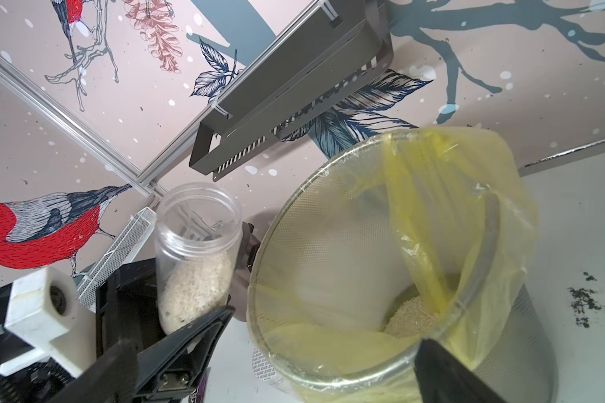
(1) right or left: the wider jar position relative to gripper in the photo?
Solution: left
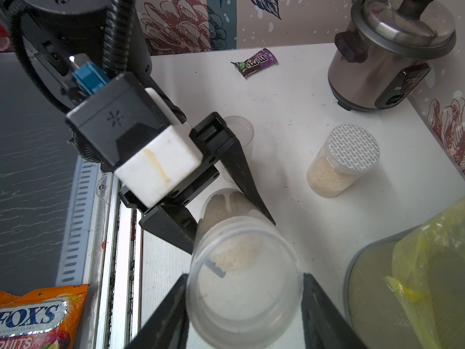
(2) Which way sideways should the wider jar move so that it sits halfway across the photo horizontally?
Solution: left
